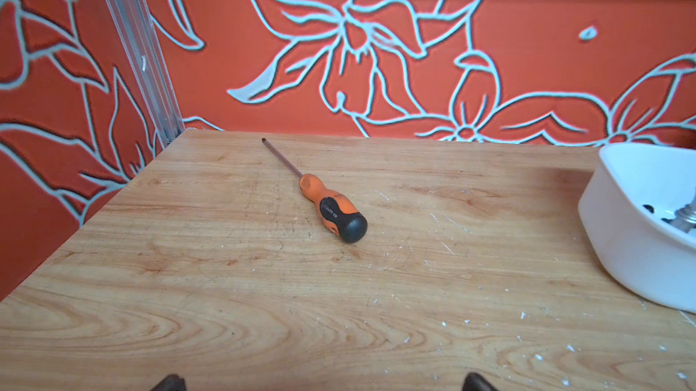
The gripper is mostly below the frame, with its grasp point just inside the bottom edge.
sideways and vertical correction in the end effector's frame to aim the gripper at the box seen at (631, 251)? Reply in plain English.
Aligning the claw with the box seen at (631, 251) in the end effector's frame takes 244 millimeters right and 26 millimeters down.
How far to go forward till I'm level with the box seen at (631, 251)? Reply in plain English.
Projected onto the approach axis, the distance from the fingertips to the box seen at (631, 251) comes to 127 millimeters.
